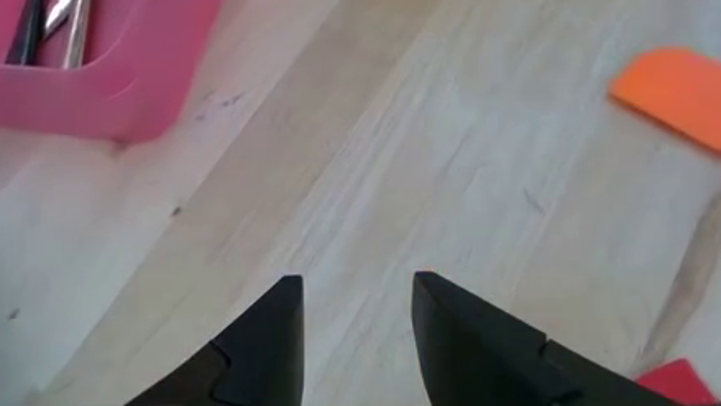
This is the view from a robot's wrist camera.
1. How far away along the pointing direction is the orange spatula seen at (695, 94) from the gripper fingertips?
About 0.123 m
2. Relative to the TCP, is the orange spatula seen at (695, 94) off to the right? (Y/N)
Y
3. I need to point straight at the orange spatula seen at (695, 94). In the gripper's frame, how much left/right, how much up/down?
0.151 m right, 0.022 m up
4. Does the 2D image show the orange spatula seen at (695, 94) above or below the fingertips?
Above
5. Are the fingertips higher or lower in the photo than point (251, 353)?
Higher
